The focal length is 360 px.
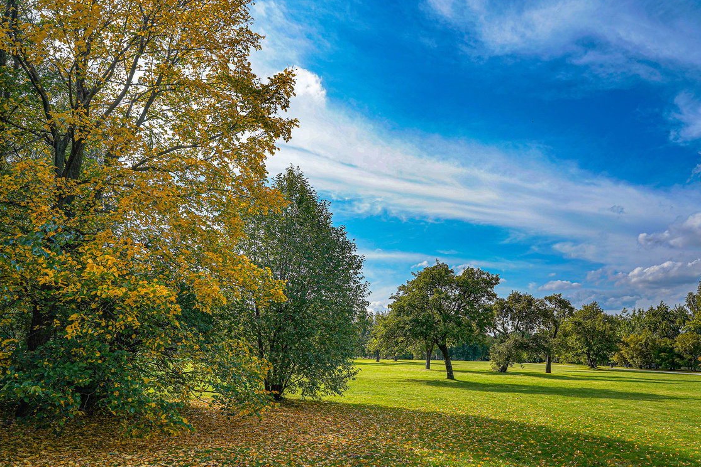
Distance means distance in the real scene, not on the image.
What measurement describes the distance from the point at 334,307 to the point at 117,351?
10883 millimetres

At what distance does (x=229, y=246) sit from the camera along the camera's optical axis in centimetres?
1160

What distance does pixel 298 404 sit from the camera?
19.4m

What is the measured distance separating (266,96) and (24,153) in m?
8.38

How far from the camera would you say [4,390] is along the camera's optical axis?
7.77 metres

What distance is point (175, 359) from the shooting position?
427 inches

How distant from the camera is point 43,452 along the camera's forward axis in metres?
9.07

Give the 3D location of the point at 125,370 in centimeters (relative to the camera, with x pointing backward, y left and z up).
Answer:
(-916, 566, -345)

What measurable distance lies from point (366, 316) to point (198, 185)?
15990 millimetres

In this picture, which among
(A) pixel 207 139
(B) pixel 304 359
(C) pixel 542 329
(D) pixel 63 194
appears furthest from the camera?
(C) pixel 542 329

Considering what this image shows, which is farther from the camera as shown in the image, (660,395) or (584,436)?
(660,395)

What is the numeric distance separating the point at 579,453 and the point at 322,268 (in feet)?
41.9

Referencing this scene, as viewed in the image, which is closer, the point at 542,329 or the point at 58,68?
the point at 58,68

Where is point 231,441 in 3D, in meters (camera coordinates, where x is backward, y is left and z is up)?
(-11.65, 3.85, -6.73)

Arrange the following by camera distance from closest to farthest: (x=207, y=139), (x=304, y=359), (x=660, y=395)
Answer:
1. (x=207, y=139)
2. (x=304, y=359)
3. (x=660, y=395)

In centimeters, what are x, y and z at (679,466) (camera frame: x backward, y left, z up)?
(-1029, -964, -683)

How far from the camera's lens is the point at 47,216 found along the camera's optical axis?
27.1 feet

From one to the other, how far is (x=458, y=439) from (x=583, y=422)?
780 cm

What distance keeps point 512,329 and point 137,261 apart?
49346mm

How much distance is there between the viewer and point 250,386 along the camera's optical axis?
35.8 ft

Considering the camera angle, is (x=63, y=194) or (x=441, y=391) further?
(x=441, y=391)

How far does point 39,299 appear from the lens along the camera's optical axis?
32.2ft

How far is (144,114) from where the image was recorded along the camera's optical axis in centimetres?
1219
